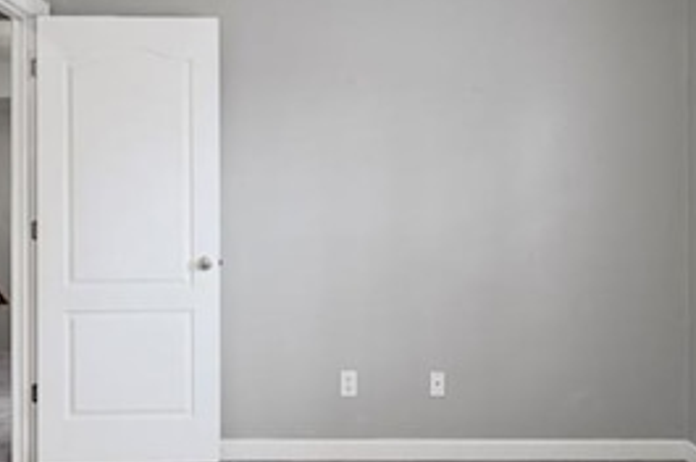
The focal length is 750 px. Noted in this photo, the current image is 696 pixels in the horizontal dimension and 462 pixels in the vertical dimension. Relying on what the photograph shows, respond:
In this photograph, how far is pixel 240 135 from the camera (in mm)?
3578

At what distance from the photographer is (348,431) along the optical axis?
358 cm

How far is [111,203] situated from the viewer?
11.2 feet

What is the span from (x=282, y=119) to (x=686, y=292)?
2.10 meters

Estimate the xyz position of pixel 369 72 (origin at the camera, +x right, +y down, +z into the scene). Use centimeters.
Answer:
(10, -76, 357)

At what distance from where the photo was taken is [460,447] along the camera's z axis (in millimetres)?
3555

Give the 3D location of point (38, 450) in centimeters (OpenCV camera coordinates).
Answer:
(-141, 100, 343)

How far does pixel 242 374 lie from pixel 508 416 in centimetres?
128

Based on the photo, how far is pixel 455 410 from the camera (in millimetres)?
3573

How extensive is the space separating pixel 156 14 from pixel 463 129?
157 cm

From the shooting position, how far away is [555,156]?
3.55m

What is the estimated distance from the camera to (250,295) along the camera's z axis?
3.59 m

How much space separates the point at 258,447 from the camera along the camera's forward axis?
3552 millimetres

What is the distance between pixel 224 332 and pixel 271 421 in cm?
48

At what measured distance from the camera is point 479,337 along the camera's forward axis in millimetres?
3576

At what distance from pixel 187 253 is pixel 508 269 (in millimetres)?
1507

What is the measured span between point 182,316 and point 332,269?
2.39 feet

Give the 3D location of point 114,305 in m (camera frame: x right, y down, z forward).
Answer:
(-1.06, 0.34, 3.43)
